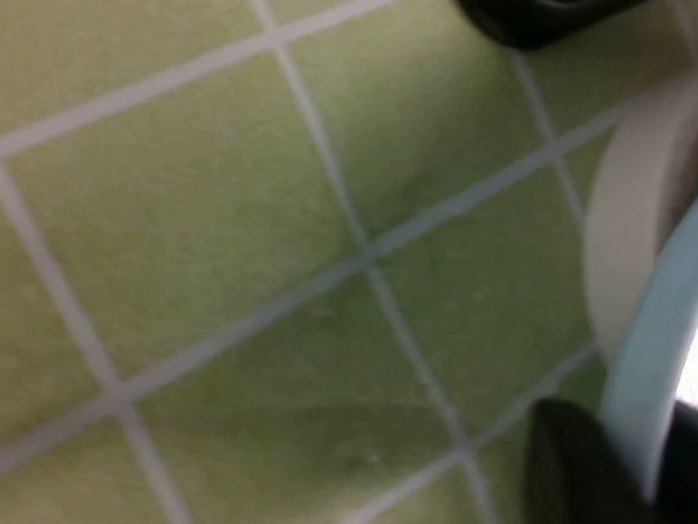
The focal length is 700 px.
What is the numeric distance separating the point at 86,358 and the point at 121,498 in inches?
0.91

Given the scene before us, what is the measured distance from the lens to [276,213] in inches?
4.97

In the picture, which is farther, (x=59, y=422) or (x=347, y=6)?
(x=347, y=6)

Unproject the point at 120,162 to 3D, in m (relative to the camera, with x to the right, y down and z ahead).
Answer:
(-0.038, -0.016, 0.117)

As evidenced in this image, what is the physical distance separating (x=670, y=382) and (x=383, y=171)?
6.4 centimetres

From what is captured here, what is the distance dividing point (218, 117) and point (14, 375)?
0.176 ft

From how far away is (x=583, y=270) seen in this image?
0.495 ft

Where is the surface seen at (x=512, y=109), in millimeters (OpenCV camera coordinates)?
(34, -31, 148)

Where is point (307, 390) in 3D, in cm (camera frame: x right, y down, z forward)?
(-0.8, 2.3, 12.7)

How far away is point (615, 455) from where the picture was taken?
0.092 metres

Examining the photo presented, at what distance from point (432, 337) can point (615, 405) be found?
0.141ft

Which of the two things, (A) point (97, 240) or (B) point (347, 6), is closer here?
(A) point (97, 240)

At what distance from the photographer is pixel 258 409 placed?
122mm

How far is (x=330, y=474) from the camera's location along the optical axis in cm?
12.5

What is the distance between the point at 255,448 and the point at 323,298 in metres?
0.029

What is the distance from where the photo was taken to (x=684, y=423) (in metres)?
0.102

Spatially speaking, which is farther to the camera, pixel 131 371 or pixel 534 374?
pixel 534 374

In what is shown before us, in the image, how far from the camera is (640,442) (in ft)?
0.315

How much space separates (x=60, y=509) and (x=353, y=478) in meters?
0.049

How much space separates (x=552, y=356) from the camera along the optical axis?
145mm

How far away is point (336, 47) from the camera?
134 mm
